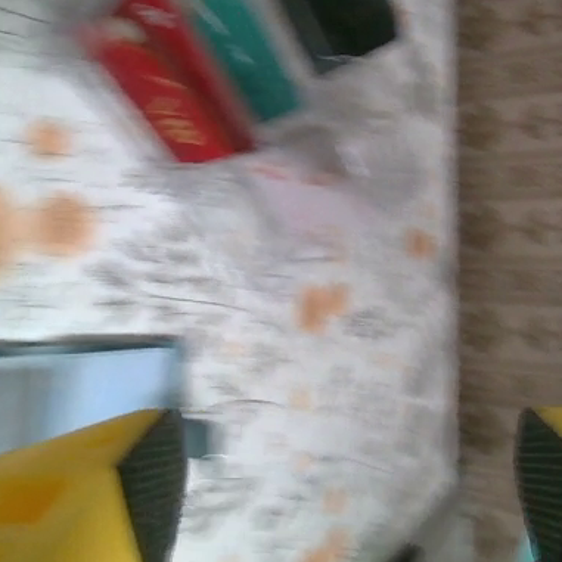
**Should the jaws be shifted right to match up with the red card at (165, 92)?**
no

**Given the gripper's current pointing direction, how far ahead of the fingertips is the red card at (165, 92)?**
0.202 m

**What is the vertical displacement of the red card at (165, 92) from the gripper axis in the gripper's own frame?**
0.010 m up

